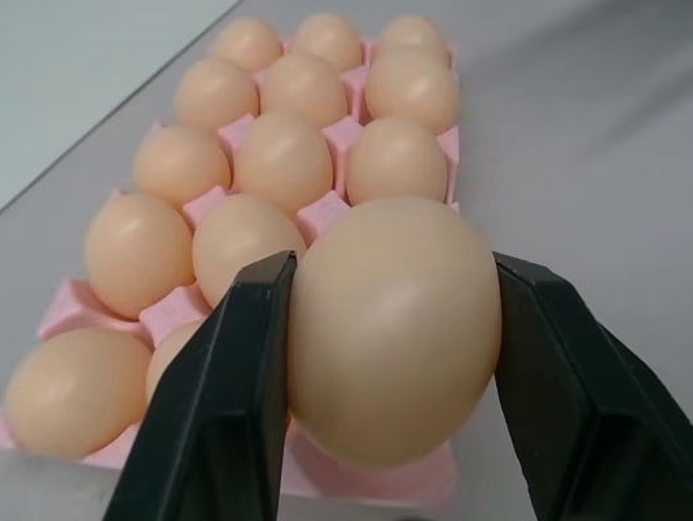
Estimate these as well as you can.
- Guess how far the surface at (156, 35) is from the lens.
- Approx. 33.4 cm
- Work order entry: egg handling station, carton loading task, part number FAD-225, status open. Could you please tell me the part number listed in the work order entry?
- Part number FAD-225
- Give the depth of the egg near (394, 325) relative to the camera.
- Approx. 7.8 cm
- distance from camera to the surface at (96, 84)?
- Approx. 30.2 cm
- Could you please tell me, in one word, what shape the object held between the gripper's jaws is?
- Oval
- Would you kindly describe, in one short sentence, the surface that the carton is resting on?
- The carton is resting on a smooth, plain grey surface.
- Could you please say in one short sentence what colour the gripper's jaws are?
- The gripper's jaws are black.
